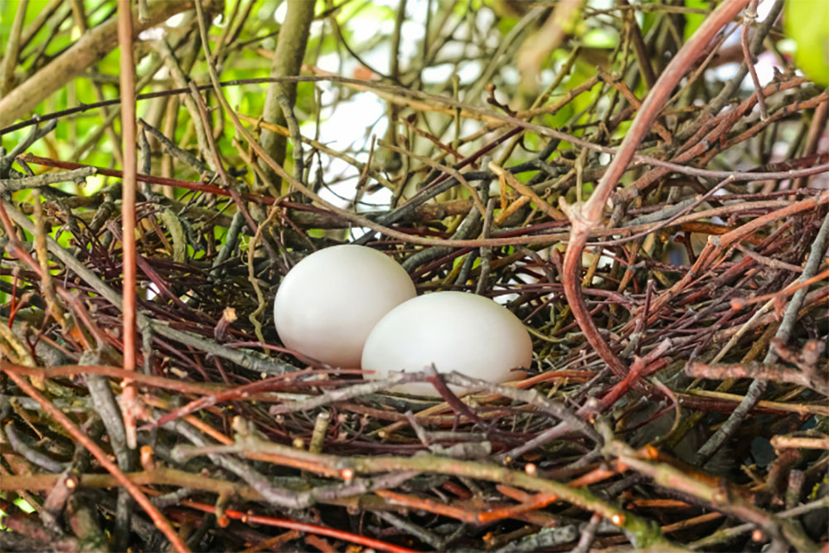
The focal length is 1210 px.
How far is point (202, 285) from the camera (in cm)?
30.8
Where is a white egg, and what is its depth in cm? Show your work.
Location: (448, 340)
Endpoints: (366, 343), (528, 337)
Apparent size = √((528 − 366)² + (343 − 337)²) = 162 px
Physical size ≈ 3.7 cm
Distance = focal length × physical size ÷ apparent size = 1210 × 3.7 ÷ 162 = 27.6 cm
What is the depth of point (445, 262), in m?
0.326
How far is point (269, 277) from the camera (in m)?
0.333
